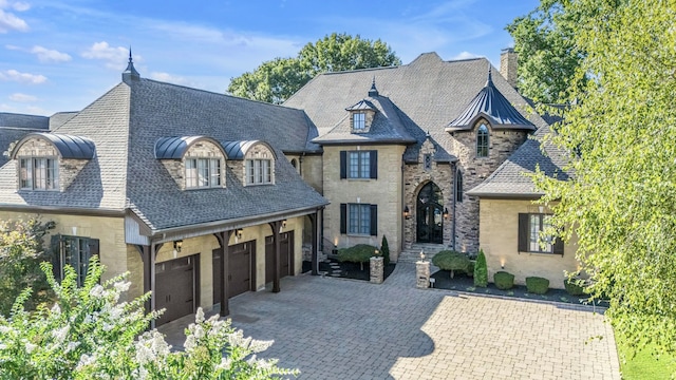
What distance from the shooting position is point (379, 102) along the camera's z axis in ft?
79.8

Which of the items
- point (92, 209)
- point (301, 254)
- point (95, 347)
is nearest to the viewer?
point (95, 347)

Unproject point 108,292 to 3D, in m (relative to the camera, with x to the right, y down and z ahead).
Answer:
(-3.03, 1.36, 6.09)

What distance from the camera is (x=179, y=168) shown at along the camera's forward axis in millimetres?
14445

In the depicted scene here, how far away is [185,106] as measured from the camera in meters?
17.8

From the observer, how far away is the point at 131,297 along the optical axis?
12469 millimetres

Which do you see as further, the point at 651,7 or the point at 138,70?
the point at 138,70

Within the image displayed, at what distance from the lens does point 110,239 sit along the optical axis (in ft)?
40.9

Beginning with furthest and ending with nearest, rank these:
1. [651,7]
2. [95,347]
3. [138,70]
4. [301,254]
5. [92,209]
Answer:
[301,254]
[138,70]
[92,209]
[651,7]
[95,347]

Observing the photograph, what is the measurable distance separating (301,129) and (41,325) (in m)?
20.9

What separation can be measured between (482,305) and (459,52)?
76.1ft

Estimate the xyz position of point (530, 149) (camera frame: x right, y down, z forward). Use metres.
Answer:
(7.99, -1.69, 19.11)

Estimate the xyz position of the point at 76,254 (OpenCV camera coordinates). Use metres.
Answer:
(-7.44, 1.85, 13.12)

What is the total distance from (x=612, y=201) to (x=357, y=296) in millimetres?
11608

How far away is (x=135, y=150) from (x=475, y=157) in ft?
45.8

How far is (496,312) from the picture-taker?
15.2 m

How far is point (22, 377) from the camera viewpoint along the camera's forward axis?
15.6ft

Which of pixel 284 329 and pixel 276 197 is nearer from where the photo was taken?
pixel 284 329

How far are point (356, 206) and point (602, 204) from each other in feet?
55.3

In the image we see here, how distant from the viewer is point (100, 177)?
13219mm

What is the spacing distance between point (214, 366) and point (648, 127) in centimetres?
670

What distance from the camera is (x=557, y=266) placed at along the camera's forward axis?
17.5m
